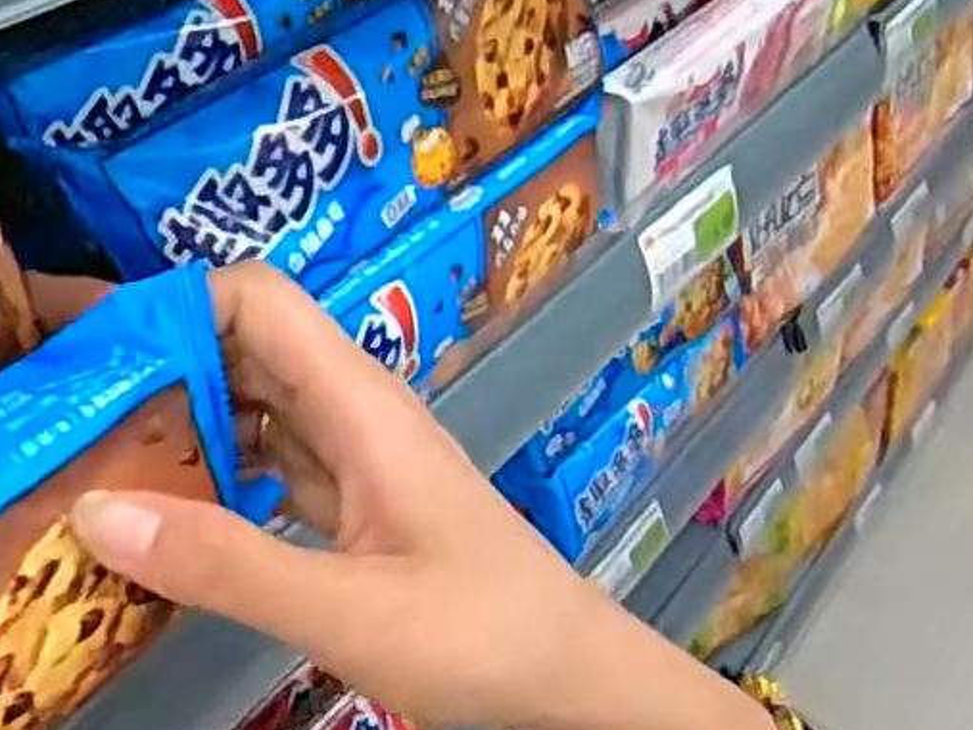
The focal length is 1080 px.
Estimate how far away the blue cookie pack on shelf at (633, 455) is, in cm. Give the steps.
Endpoints: (531, 522), (732, 321)
Actual size ~ 17.4 cm
Size in the image = sqrt((732 - 531)**2 + (522 - 321)**2) = 284 px
Depth = focal length * actual size / size in the image = 1080 * 17.4 / 284 = 66.2 cm
